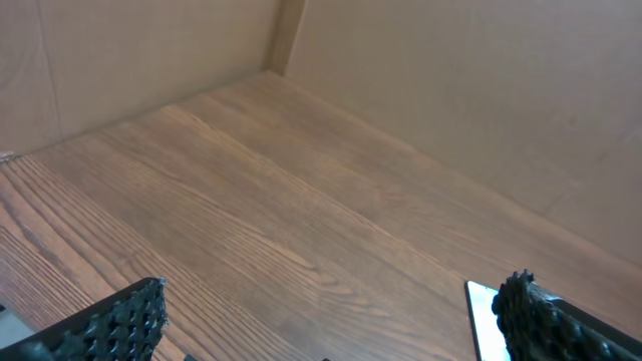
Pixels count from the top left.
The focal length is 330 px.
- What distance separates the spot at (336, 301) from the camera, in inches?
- 18.5 in.
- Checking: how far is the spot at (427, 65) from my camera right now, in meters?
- 0.798 m.
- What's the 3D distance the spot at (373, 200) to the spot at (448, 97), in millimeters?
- 353 mm.
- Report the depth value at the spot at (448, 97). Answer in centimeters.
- 81.0 cm.
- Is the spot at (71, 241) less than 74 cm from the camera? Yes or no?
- Yes.
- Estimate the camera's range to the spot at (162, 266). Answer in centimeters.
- 42.9 cm.
